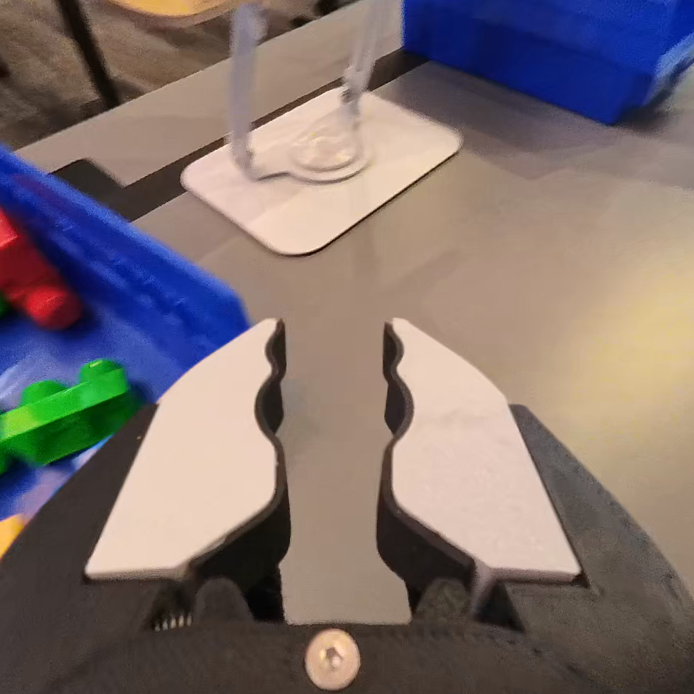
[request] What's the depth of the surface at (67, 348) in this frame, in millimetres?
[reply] The depth is 284 mm.
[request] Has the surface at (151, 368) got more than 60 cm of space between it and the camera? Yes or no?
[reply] no
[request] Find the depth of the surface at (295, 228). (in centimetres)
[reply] Maybe 34.9 cm.
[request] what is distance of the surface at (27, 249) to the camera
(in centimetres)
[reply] It's 26.3 cm away.
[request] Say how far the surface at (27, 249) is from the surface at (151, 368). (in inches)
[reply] Close to 4.1 in.
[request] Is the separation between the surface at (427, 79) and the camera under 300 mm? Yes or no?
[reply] no
